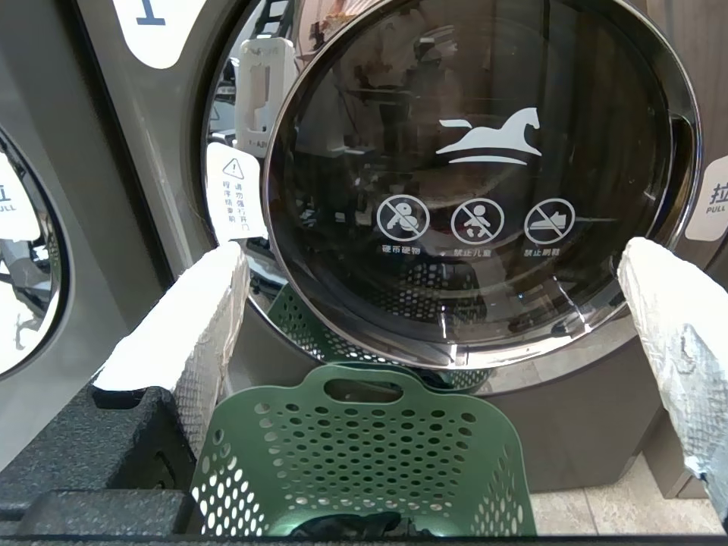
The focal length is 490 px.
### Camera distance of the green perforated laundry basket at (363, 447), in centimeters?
I'd say 70.0 centimeters.

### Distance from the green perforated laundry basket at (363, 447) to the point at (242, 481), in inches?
About 6.7 inches apart.

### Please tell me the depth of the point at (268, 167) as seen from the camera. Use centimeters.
About 45.7 centimeters.

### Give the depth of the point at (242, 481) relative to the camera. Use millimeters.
Approximately 684 millimeters.

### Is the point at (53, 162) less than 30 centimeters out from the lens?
no

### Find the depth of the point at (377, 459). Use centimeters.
About 71.2 centimeters.

